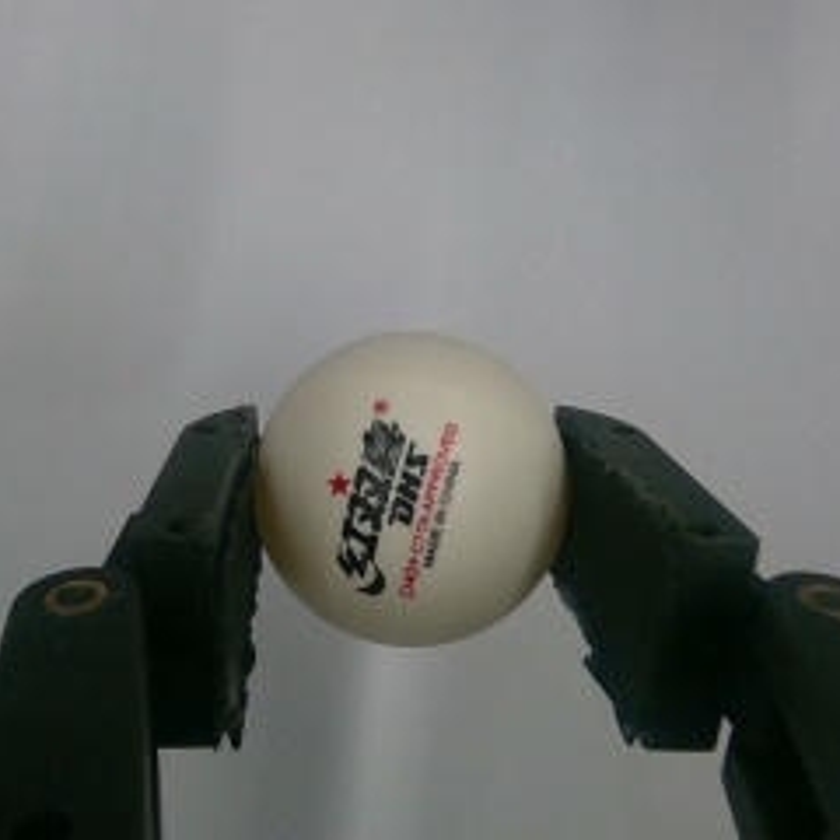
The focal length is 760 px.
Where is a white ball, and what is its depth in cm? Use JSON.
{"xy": [407, 453], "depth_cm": 7.2}
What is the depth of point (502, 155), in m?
0.195
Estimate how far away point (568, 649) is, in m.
0.174
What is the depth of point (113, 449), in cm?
19.0
